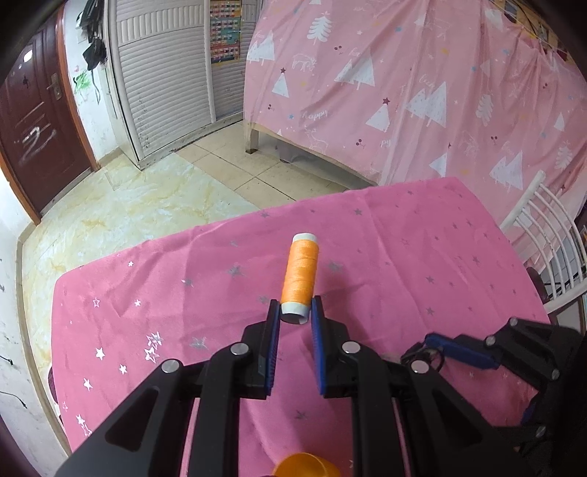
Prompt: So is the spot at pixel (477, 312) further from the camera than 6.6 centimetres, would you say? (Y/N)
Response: Y

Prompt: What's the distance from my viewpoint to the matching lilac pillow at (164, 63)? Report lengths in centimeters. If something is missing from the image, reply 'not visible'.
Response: not visible

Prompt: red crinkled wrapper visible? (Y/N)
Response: N

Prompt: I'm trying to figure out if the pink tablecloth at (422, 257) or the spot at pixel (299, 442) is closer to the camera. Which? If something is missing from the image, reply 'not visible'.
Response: the spot at pixel (299, 442)

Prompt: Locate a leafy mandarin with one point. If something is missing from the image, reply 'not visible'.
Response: not visible

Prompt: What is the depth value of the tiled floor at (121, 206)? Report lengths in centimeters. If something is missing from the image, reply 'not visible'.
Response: around 118.4 centimetres

